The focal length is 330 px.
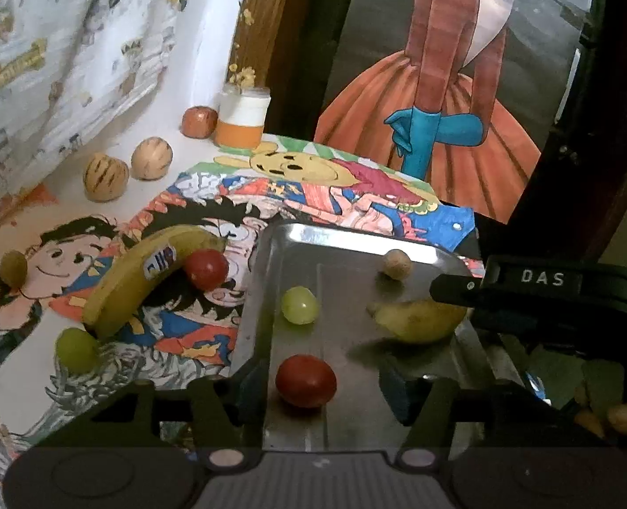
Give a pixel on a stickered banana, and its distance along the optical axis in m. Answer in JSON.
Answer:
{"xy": [142, 278], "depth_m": 0.187}

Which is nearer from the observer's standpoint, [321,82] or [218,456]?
[218,456]

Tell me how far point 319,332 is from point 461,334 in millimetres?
118

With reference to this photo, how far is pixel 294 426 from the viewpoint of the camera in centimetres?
15.3

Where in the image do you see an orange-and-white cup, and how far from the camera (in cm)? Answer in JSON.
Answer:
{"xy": [241, 125], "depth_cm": 48.8}

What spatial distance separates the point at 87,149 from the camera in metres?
0.32

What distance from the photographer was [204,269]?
214mm

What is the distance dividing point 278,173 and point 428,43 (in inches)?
21.02

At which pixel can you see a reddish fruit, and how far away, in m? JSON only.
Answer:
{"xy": [198, 122], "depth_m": 0.510}

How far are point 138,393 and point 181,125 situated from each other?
0.56 metres

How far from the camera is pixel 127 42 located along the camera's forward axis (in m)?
0.28

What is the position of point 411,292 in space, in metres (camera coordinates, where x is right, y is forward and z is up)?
(0.086, 0.278, -0.032)

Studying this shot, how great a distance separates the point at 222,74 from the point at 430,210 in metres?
0.45

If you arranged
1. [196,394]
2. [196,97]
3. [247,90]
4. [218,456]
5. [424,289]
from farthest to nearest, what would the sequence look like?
1. [196,97]
2. [247,90]
3. [424,289]
4. [196,394]
5. [218,456]

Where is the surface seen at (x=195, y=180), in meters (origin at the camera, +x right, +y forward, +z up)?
(-0.143, 0.376, 0.092)

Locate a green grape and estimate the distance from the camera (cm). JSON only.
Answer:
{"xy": [75, 348], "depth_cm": 13.4}

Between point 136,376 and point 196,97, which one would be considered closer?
point 136,376

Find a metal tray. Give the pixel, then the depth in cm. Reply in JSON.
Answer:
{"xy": [345, 246], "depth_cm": 31.5}

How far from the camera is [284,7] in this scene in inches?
18.48

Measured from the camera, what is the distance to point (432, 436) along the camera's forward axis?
0.205 feet

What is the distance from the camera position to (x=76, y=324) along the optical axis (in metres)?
0.16

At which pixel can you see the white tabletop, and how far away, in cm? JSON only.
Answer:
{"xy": [55, 207], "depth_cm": 26.0}

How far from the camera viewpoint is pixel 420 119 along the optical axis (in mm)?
732
